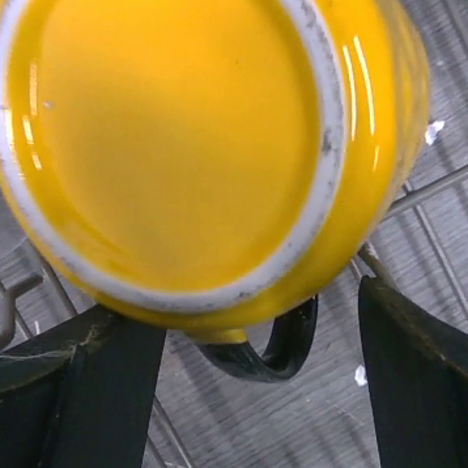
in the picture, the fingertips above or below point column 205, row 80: below
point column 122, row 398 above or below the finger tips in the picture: below
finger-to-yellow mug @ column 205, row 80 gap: 8 centimeters
